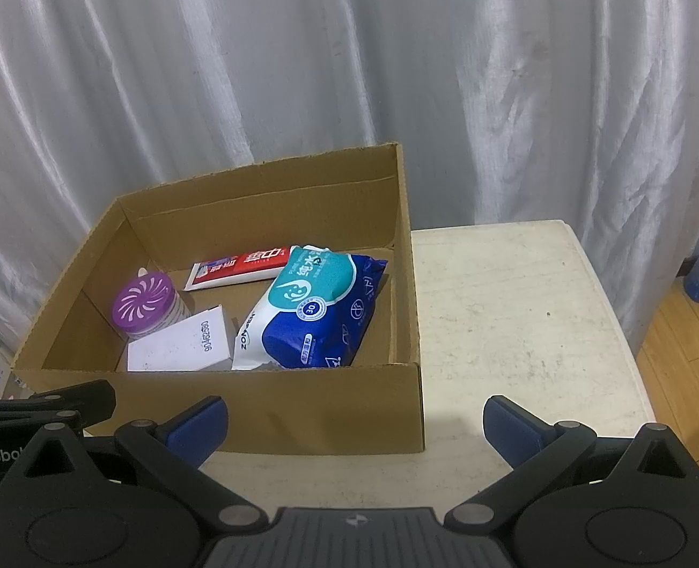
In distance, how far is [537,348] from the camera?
27.2 cm

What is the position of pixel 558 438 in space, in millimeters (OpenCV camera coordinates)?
(47, 34, 77)

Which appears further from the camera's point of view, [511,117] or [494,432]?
[511,117]

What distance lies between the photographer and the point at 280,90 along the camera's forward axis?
14.79 inches

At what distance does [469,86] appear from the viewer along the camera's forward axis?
37.5cm

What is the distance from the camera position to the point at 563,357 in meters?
0.26

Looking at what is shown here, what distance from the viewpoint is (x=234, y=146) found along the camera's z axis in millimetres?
414

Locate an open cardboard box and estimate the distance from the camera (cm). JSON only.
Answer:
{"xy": [306, 410], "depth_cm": 21.7}

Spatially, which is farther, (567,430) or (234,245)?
(234,245)

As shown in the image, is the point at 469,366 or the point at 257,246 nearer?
the point at 469,366

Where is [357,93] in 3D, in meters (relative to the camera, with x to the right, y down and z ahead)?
(0.006, -0.195, 0.380)

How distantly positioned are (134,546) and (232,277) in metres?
0.36

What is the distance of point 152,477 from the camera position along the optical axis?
0.07 m

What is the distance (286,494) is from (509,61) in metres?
0.44

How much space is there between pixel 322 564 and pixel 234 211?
0.36m

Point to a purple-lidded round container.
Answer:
[142, 302]

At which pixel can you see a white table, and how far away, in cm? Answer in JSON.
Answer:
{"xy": [510, 323], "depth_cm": 29.1}

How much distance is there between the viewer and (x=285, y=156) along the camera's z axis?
42.2cm

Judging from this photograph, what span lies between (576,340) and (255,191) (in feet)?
1.00

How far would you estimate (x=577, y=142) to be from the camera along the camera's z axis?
0.41 meters

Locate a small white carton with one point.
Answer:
[183, 342]
